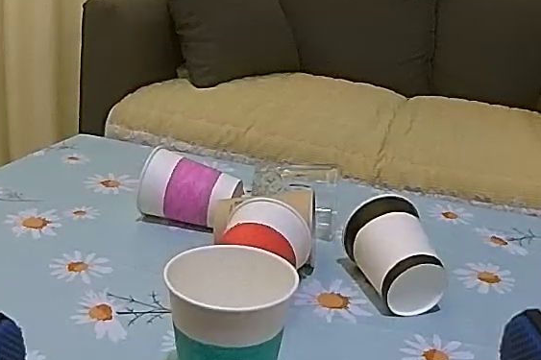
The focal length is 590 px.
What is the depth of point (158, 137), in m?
1.162
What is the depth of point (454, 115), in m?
1.244
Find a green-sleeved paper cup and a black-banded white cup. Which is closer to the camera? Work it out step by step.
Green-sleeved paper cup: at (230, 331), depth ~ 29.9 cm
Black-banded white cup: at (396, 254), depth ~ 45.3 cm
Compare the depths: 29.9 < 45.3
Answer: green-sleeved paper cup
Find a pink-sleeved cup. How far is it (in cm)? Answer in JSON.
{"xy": [186, 189], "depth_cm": 56.9}
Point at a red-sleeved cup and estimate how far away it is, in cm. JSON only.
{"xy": [266, 230], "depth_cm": 45.3}
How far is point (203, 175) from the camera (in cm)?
57.7
